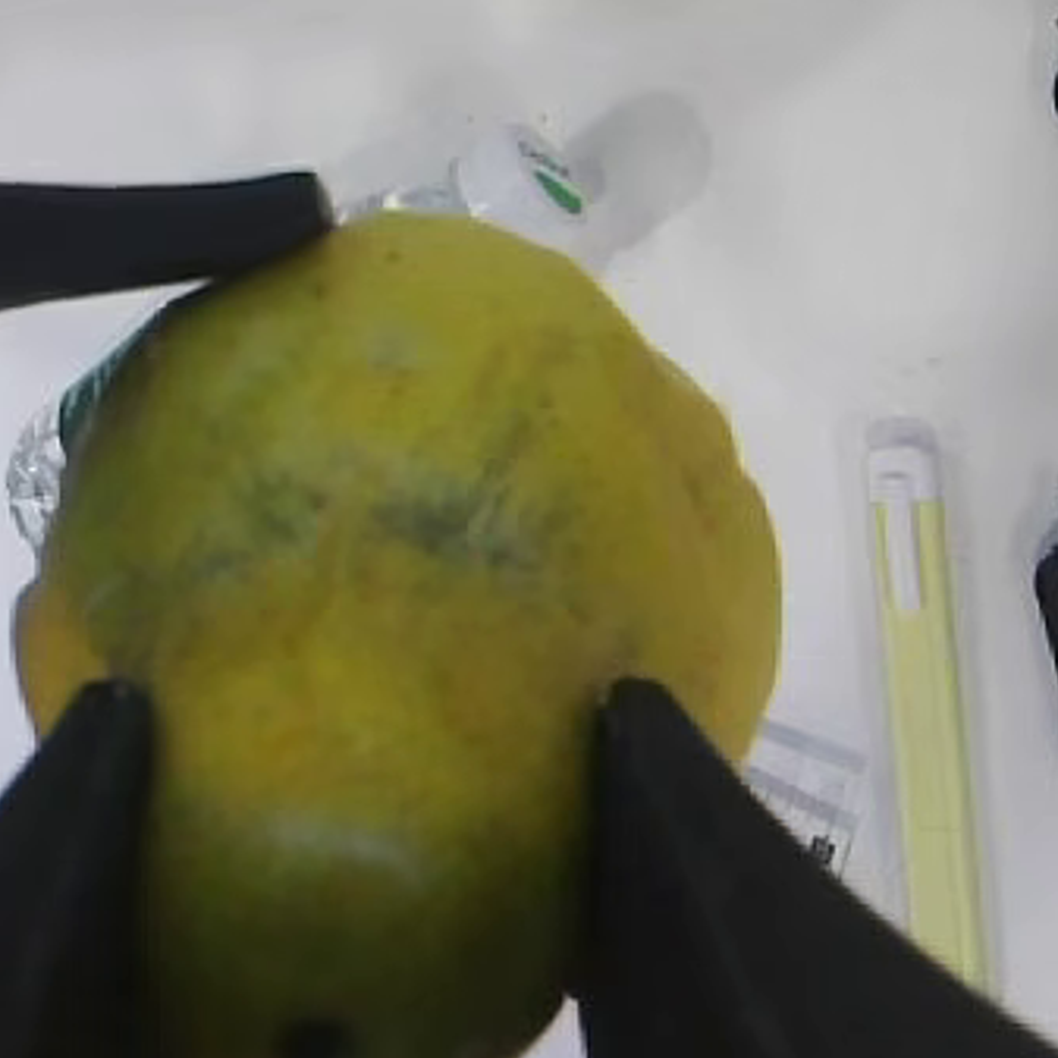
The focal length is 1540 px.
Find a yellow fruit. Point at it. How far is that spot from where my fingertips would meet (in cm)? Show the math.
Where the fingertips would meet: pixel (358, 721), depth ≈ 12.1 cm
Yellow fruit: pixel (400, 497), depth ≈ 11.3 cm
Ahead = object depth - fingertip depth = 11.3 - 12.1 = -0.8 cm
Right of the fingertips ≈ 0.3 cm
Down from the fingertips ≈ -1.8 cm
Straight-line distance = sqrt(ahead^2 + right^2 + down^2) = sqrt((-0.8)^2 + 0.3^2 + (-1.8)^2) = 2.0 cm
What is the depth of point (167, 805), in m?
0.102
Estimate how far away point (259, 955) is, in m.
0.096
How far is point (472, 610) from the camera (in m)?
0.109
